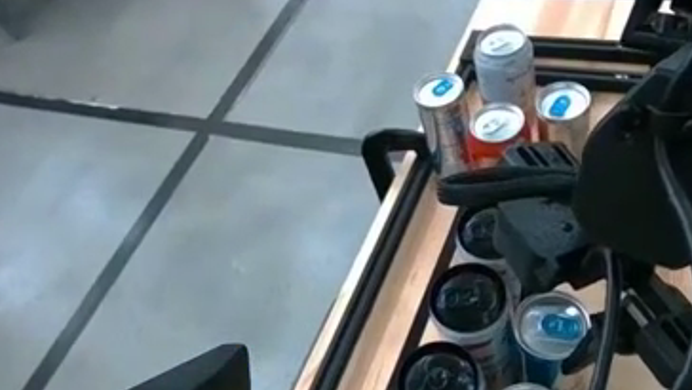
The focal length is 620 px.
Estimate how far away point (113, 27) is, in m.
2.809
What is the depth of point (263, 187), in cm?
204.6
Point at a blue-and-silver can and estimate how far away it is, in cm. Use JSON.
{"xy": [552, 318], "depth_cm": 42.9}
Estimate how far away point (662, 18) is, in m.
0.271
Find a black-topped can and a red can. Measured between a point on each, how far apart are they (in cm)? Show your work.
Black-topped can: pixel (472, 305), depth ≈ 42.5 cm
Red can: pixel (500, 130), depth ≈ 60.7 cm
Difference in the image plane ≈ 16.6 cm
Depth difference = 60.7 − 42.5 = 18.2 cm
Distance = √(difference in the image plane² + depth difference²) = √(16.6² + 18.2²) = 24.6 cm
